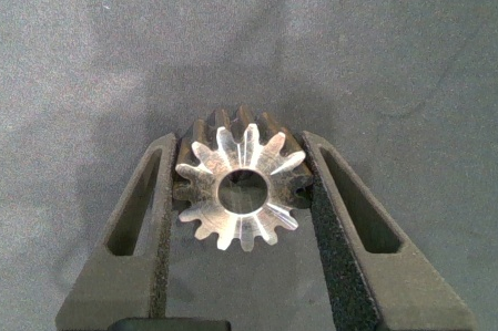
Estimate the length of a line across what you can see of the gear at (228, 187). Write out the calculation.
Physical span ≈ 3.3 cm
Edges: (189, 187), (302, 187)
Span in pixels = 302 − 189 = 113 px
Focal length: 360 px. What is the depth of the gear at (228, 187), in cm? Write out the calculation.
Depth = focal length × physical span / span in pixels = 360 × 3.3 / 113 = 10.5 cm
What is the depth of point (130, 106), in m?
0.123
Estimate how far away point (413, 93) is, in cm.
11.9
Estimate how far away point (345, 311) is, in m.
0.079
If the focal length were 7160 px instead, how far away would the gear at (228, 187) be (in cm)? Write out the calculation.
Depth = focal length × physical span / span in pixels = 7160 × 3.3 / 113 = 209.1 cm
